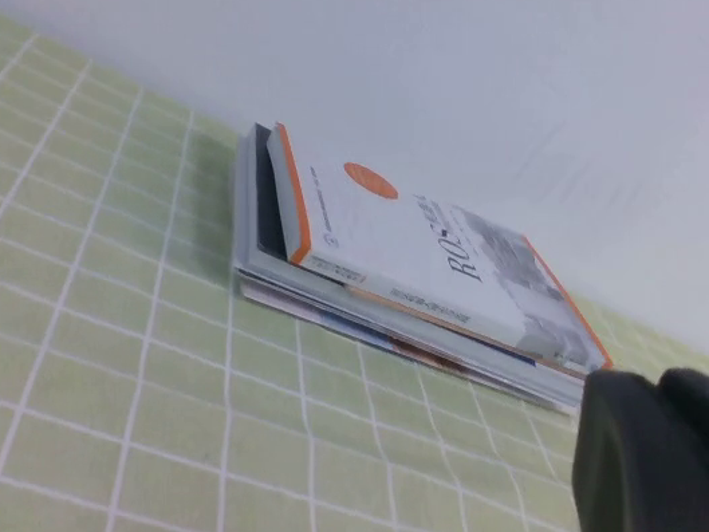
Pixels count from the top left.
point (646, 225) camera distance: 0.87 m
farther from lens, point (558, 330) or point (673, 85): point (673, 85)
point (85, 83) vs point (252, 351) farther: point (85, 83)
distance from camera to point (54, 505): 0.32 m
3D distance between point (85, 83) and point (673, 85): 0.53 m
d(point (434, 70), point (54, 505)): 0.55 m
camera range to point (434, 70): 0.75 m
